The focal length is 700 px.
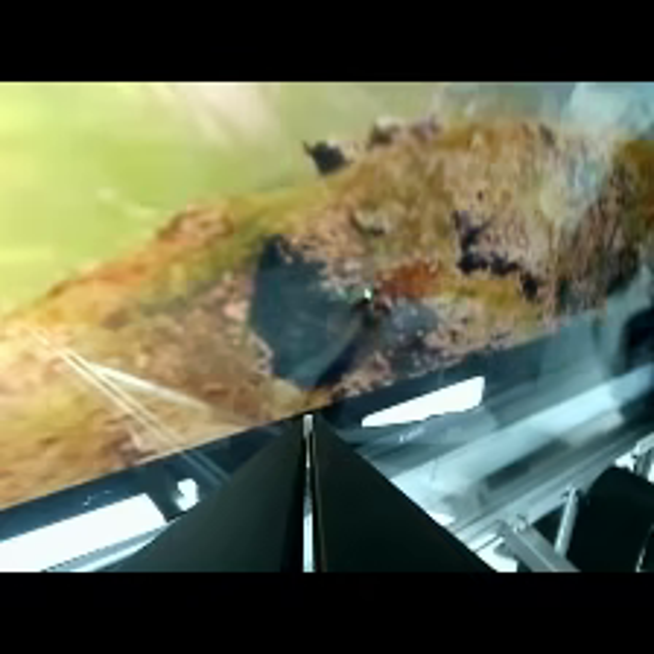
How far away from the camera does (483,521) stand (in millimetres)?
618

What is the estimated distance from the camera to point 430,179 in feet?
1.407

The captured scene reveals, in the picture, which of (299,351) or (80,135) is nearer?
(80,135)

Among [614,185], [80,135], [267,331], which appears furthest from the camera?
[614,185]

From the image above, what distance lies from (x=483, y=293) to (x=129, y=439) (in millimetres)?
284

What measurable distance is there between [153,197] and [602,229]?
17.02 inches

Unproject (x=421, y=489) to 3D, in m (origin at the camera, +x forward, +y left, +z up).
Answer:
(0.543, -0.091, -0.117)

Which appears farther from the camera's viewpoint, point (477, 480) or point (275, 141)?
point (477, 480)

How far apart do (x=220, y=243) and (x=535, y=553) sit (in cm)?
40.0

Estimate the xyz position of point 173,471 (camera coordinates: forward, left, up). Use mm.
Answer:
(376, 70, -72)

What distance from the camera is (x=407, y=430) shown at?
1.668 ft

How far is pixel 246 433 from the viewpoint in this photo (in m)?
0.402

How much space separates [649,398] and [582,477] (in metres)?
0.168

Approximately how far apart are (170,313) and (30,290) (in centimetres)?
7.0

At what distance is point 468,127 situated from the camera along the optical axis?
0.435 m

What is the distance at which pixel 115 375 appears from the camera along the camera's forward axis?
331 mm

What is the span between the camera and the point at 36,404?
12.25 inches

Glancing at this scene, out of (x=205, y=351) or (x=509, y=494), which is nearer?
(x=205, y=351)

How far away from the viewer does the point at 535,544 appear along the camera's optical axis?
1.944 feet

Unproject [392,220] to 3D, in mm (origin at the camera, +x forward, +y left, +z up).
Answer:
(420, -53, 71)

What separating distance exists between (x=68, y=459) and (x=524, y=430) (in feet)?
1.389

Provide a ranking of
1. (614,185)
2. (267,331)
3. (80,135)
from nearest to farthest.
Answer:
(80,135), (267,331), (614,185)

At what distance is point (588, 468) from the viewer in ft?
2.382
